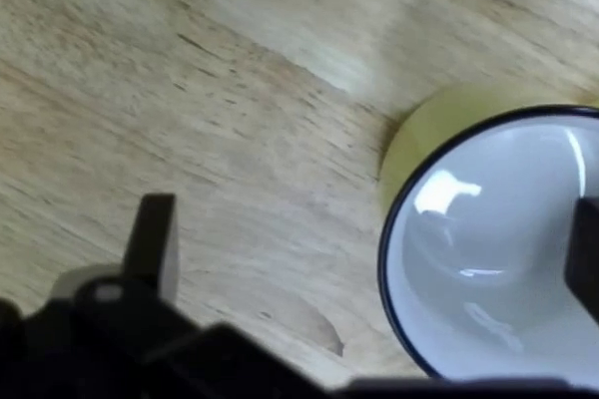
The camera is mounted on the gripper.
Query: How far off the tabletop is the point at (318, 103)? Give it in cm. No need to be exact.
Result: Its height is 0 cm.
